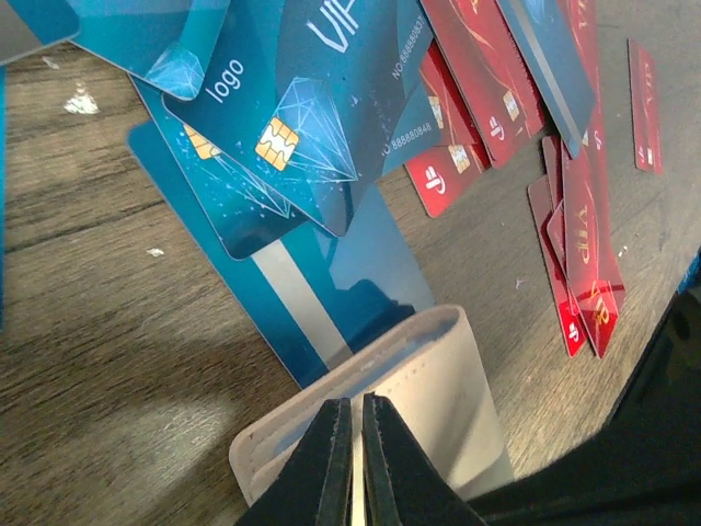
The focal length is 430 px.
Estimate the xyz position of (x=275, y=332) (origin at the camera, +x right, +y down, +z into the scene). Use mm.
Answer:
(-19, 16, 103)

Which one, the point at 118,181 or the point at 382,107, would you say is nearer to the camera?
the point at 118,181

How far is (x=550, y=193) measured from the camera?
0.20 metres

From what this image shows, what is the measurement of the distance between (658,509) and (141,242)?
115mm

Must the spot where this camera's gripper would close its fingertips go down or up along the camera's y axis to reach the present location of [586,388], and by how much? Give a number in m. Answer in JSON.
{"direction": "down", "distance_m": 0.027}

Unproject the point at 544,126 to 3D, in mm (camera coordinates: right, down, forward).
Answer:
(88, -65, 197)

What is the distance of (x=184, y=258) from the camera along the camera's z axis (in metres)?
0.09

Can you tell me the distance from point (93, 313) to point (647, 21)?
15.38 inches

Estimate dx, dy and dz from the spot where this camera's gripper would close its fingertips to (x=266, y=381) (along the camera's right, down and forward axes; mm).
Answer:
(-22, -7, 7)

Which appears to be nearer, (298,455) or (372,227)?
(298,455)

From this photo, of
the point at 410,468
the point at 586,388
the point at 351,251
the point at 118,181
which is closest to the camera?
the point at 410,468

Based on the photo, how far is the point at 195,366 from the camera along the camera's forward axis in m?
0.09

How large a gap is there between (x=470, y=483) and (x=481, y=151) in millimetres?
114

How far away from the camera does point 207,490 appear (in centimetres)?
9.2

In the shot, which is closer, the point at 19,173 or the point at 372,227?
the point at 19,173

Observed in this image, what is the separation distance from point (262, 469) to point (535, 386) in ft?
0.43

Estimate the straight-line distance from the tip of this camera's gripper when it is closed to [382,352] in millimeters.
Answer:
23

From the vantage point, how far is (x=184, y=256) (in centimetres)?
9.0

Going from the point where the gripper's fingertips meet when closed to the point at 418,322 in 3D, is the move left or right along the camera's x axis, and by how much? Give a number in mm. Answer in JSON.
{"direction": "right", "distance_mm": 17}

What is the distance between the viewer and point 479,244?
0.16m

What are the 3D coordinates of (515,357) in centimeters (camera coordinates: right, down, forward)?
(6.5, 3.7, 17.3)

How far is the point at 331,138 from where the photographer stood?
114 mm

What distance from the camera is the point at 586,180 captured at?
218 mm

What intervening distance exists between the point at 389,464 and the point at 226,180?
68 millimetres

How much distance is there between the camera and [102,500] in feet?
0.26

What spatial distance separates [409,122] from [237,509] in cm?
11.6

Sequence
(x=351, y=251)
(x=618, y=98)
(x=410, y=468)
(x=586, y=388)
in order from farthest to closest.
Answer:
1. (x=618, y=98)
2. (x=586, y=388)
3. (x=351, y=251)
4. (x=410, y=468)
